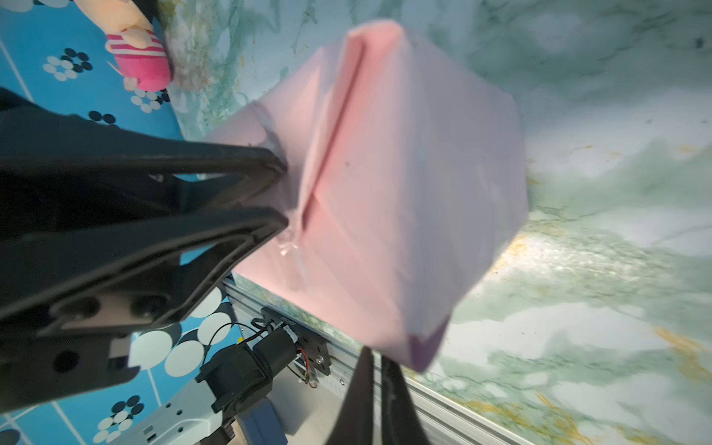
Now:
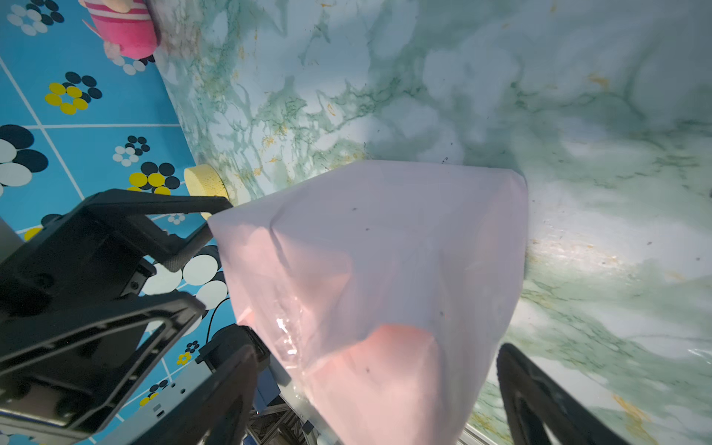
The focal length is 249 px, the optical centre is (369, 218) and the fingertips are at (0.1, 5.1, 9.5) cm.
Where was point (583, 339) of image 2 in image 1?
[603, 263]
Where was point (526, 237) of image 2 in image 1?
[523, 157]
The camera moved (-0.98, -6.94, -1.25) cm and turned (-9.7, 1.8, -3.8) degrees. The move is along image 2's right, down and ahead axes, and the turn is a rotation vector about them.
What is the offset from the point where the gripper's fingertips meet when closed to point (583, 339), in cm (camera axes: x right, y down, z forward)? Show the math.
Same point in image 1: (603, 263)
Lens distortion: small
Without the rotation = (603, 263) rotated by (9.7, -1.8, 3.8) degrees = (582, 234)
Shift in y = 234 - 339 = -105 px
Pixels from centre = 234 - 218 = 16 px
Depth = (focal length * move down - pixels from centre * move ahead) / shift = (249 * (-6.94) - 16 * (-1.25)) / (-105) = (-1728.06 - (-20)) / (-105) = -1708.06 / (-105) = 16.3 cm
Right of the camera ≈ 13.9 cm
Down from the camera ≈ 7.5 cm
Offset = (right, down, depth) - fingertips = (13.9, 7.5, 16.3) - (0.1, 5.1, 9.5) = (13.8, 2.4, 6.8) cm
Would closing now pinch that exact spot? no
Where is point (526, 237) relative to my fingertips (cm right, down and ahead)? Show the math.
Same point in image 1: (523, 157)
Lens distortion: small
Without the rotation = (523, 157) rotated by (9.7, -1.8, 3.8) degrees = (526, 122)
Shift in y = 122 - 237 = -115 px
Pixels from centre = 122 - 218 = -96 px
Depth = (focal length * move down - pixels from centre * move ahead) / shift = (249 * (-6.94) - (-96) * (-1.25)) / (-115) = (-1728.06 - 120) / (-115) = -1848.06 / (-115) = 16.1 cm
Right of the camera = (x - centre x) * depth / focal length = (526 - 369) * 16.1 / 249 = 10.2 cm
Down from the camera = (y - centre y) * depth / focal length = (237 - 218) * 16.1 / 249 = 1.2 cm
Offset = (right, down, depth) - fingertips = (10.2, 1.2, 16.1) - (0.1, 5.1, 9.5) = (10.1, -3.9, 6.6) cm
Would closing now pinch that exact spot? no
